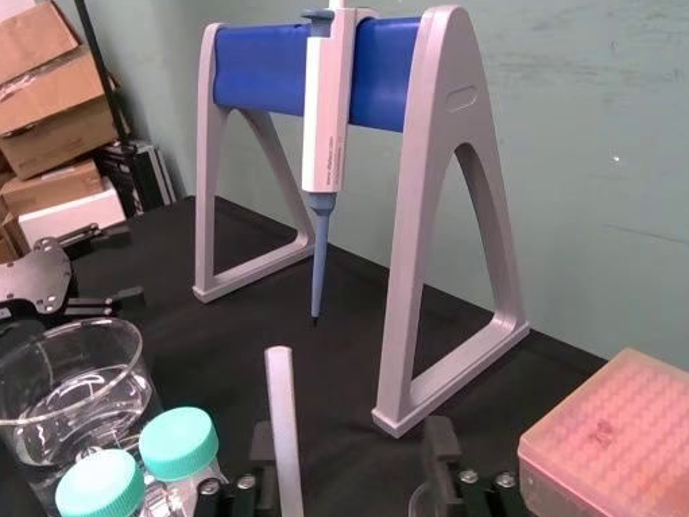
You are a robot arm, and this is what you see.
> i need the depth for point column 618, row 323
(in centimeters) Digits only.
71.4
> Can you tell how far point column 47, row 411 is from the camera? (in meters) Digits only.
0.320
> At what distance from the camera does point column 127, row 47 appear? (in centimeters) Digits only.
157.4
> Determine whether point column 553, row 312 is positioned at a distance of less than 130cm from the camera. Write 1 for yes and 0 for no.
1
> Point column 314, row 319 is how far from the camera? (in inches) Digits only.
16.1
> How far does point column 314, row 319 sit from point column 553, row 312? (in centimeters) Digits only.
50.2
